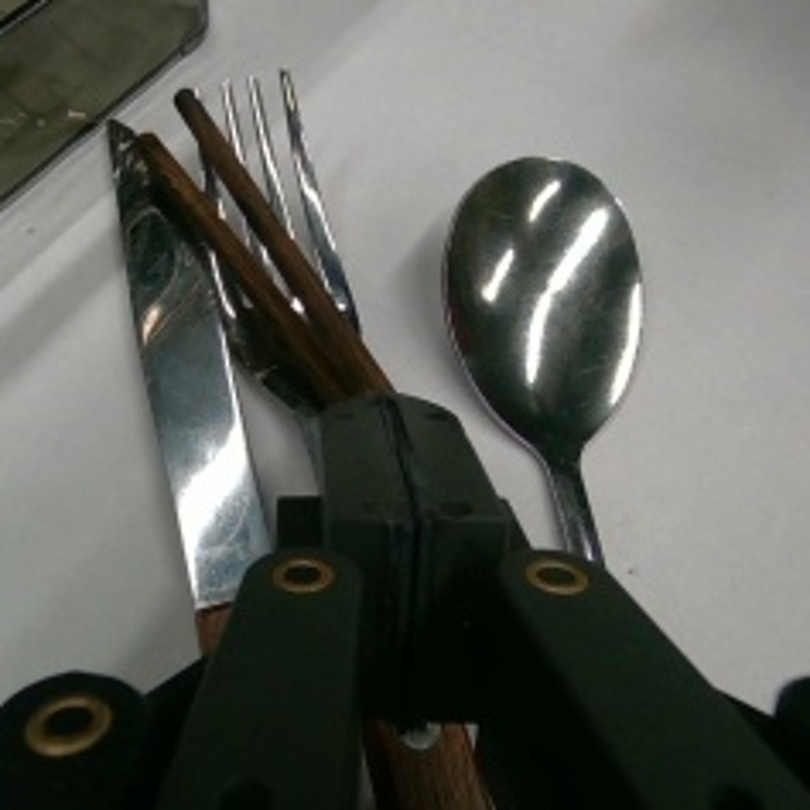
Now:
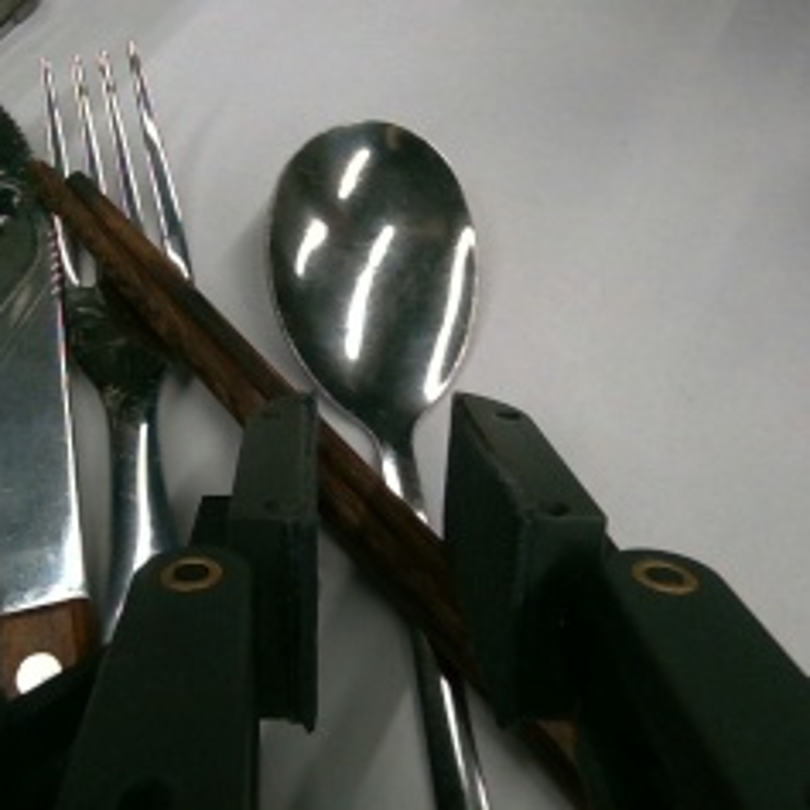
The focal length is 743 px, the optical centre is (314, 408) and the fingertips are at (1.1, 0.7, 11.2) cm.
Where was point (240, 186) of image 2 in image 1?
[398, 219]
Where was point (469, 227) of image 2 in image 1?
[635, 263]
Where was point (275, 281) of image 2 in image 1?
[450, 307]
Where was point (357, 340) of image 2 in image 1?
[529, 366]
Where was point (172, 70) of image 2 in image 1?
[331, 104]
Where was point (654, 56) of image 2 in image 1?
[795, 109]
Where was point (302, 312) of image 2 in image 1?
[483, 338]
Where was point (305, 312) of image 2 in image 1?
[486, 338]
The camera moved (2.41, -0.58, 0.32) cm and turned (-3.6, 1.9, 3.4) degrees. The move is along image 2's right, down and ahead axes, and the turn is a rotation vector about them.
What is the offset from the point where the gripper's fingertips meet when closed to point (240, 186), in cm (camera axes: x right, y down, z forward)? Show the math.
Same point in image 1: (398, 219)
Lens distortion: small
Without the rotation = (398, 219) rotated by (3.6, -1.9, -3.4) degrees = (362, 165)
Shift in x = 362 - 240 = 122 px
Pixels from centre = 362 - 314 = 48 px
Depth = (focal length * move right - pixels from centre * move ahead) / shift = (743 * 2.41 - 48 * 0.32) / 122 = (1790.63 - 15.36) / 122 = 1775.27 / 122 = 14.6 cm
Right of the camera = (x - centre x) * depth / focal length = (240 - 314) * 14.6 / 743 = -1.5 cm
Down from the camera = (y - centre y) * depth / focal length = (186 - 408) * 14.6 / 743 = -4.4 cm
From the fingertips = (right, down, depth) - fingertips = (-1.5, -4.4, 14.6) - (1.1, 0.7, 11.2) = (-2.6, -5.1, 3.4) cm
Between the fingers? no
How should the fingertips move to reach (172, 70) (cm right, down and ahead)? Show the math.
Same point in image 1: (331, 104)
Lens distortion: small
Without the rotation = (331, 104) rotated by (3.6, -1.9, -3.4) degrees = (287, 48)
Shift in x = 287 - 172 = 115 px
Pixels from centre = 287 - 314 = -27 px
Depth = (focal length * move right - pixels from centre * move ahead) / shift = (743 * 2.41 - (-27) * 0.32) / 115 = (1790.63 - (-8.64)) / 115 = 1799.27 / 115 = 15.6 cm
Right of the camera = (x - centre x) * depth / focal length = (172 - 314) * 15.6 / 743 = -3.0 cm
Down from the camera = (y - centre y) * depth / focal length = (70 - 408) * 15.6 / 743 = -7.1 cm
From the fingertips = (right, down, depth) - fingertips = (-3.0, -7.1, 15.6) - (1.1, 0.7, 11.2) = (-4.1, -7.8, 4.4) cm
Between the fingers? no
